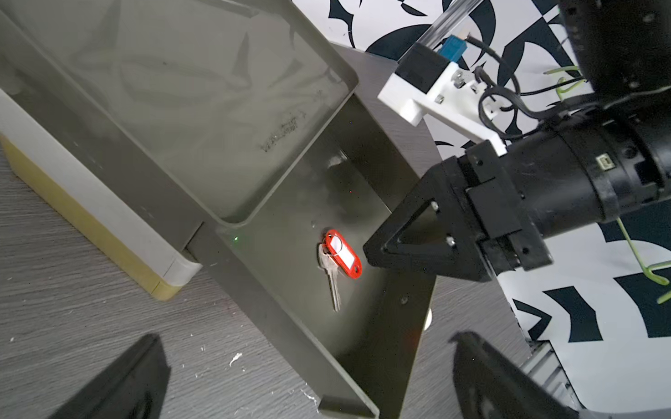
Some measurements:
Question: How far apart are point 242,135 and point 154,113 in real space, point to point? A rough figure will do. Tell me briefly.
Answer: It comes to 0.05 m.

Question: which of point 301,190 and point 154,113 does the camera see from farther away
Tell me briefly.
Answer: Point 301,190 lies farther out.

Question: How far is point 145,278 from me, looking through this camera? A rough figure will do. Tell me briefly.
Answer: 0.27 m from the camera.

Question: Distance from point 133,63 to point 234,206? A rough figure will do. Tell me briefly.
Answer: My estimate is 0.10 m.

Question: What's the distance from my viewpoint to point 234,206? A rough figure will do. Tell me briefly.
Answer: The depth is 0.16 m.

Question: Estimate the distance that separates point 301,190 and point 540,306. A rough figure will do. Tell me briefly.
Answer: Roughly 0.71 m.

